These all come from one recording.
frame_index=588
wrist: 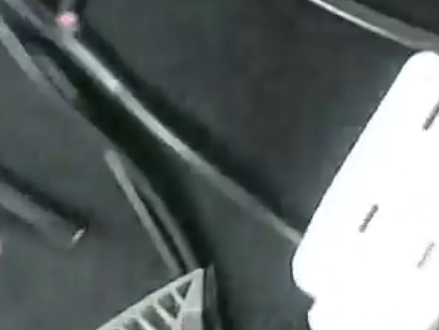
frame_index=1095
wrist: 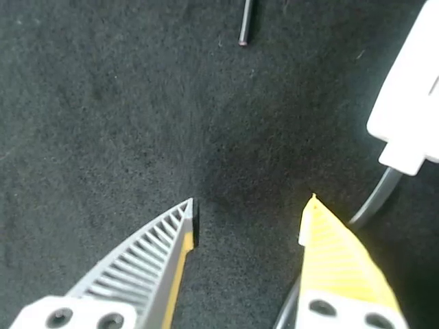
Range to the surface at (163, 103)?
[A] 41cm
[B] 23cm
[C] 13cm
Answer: [C]
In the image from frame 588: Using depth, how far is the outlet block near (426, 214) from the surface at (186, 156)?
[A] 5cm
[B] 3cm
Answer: [A]
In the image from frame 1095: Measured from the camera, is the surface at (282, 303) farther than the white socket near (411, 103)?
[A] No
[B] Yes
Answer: [B]
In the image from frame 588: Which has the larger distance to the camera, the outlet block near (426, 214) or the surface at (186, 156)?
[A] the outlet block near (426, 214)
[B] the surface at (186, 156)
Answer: [B]
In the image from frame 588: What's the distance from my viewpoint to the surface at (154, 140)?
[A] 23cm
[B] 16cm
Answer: [B]
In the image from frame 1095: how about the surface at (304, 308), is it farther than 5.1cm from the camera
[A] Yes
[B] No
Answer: [A]
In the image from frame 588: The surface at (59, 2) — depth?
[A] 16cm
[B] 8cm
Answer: [A]
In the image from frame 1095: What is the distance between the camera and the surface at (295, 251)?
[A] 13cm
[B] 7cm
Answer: [A]
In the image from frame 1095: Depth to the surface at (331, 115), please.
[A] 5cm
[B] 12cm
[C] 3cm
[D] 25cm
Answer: [B]
